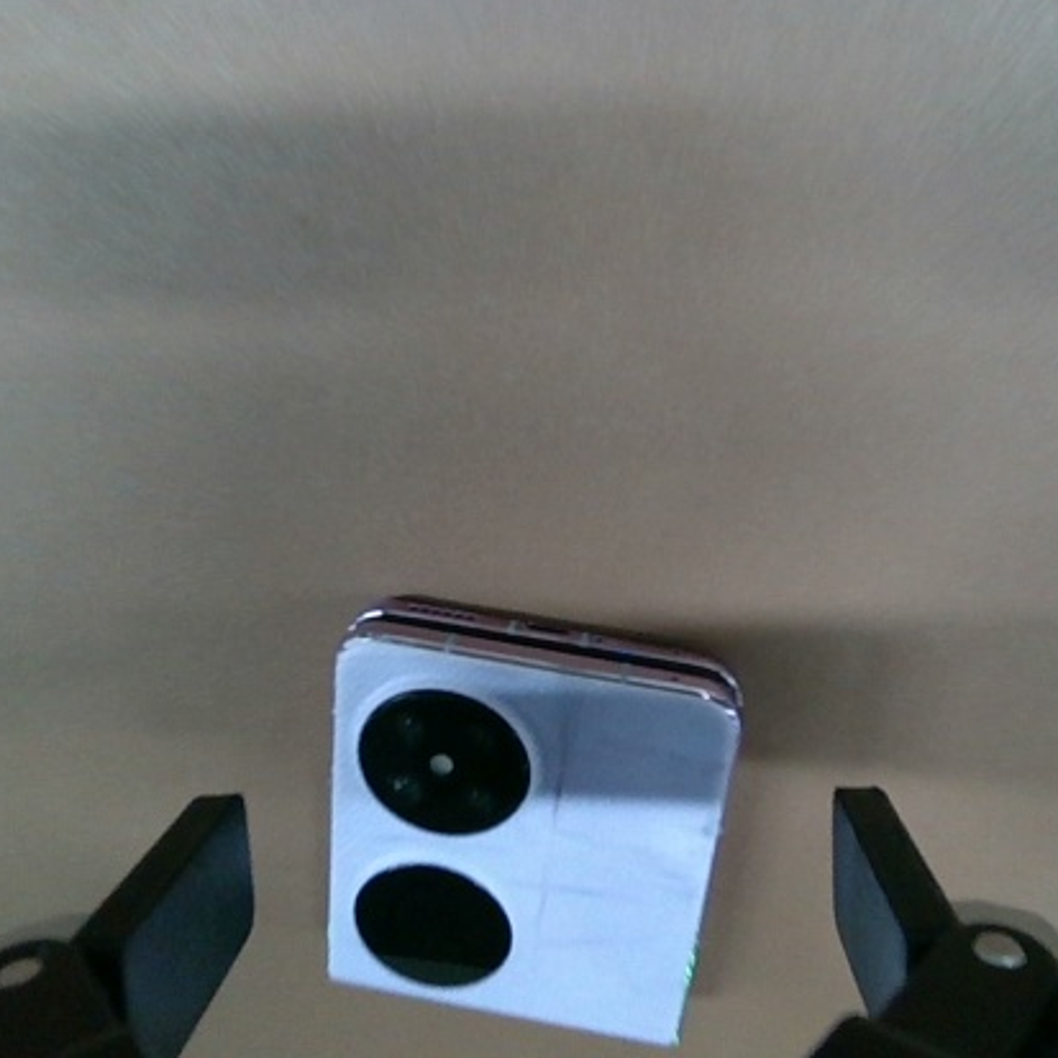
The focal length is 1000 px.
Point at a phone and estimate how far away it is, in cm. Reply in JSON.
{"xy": [531, 774], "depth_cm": 17.8}
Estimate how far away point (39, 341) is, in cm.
17.8
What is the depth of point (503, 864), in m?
0.187
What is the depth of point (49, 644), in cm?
20.0
